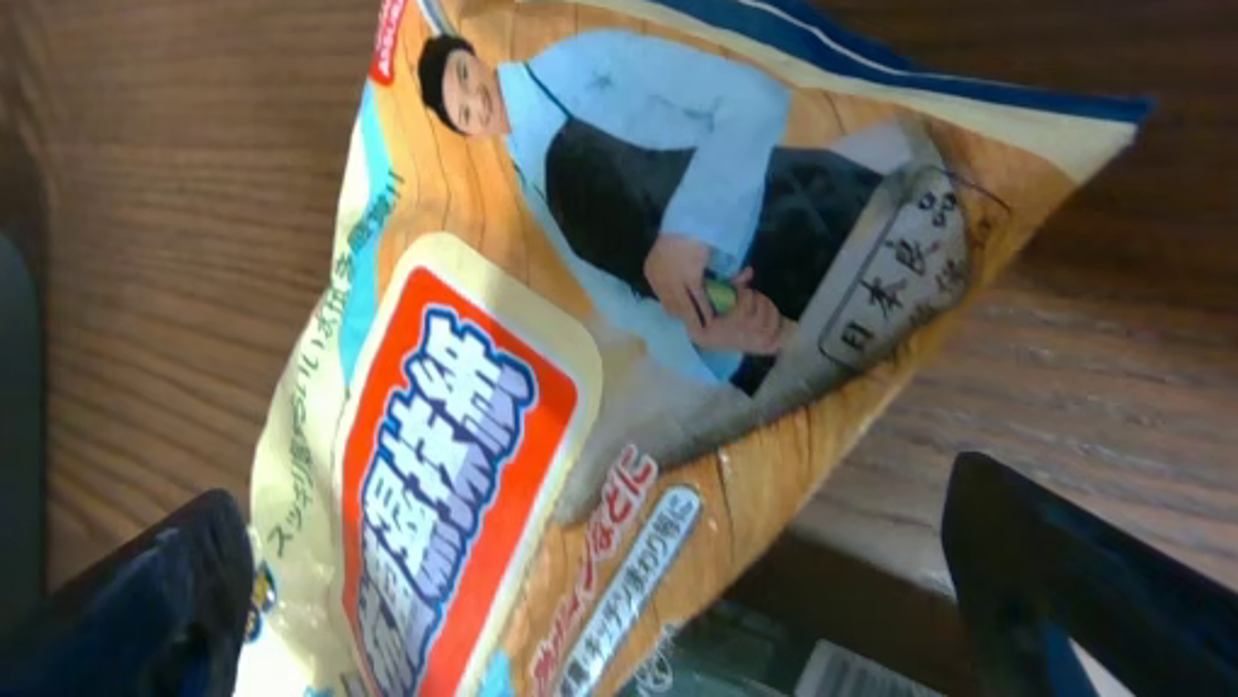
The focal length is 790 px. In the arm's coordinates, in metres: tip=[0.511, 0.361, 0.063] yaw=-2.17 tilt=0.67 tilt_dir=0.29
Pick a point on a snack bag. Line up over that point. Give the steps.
Snack bag: at (688, 210)
Spot straight below the gripper: (640, 505)
Offset right in the picture ≈ 0.007 m
Offset up in the picture ≈ 0.041 m
Picture right, in the arm's axes = (cos(yaw), sin(yaw)) = (cos(-2.17), sin(-2.17)) = (-0.564, -0.826)
Picture up, in the arm's axes = (-sin(yaw), cos(yaw)) = (0.826, -0.564)
Move = offset right × picture right + offset up × picture up = 0.007 × (-0.564, -0.826) + 0.041 × (0.826, -0.564) = (0.030, -0.029) m
New position = tip + move = (0.511, 0.361) + (0.030, -0.029) = (0.541, 0.332) m
Distance to move = √(0.030² + (-0.029)²) = 0.042 m
Lined up already (within 0.02 m)? 0.042 ≥ 0.02, so no
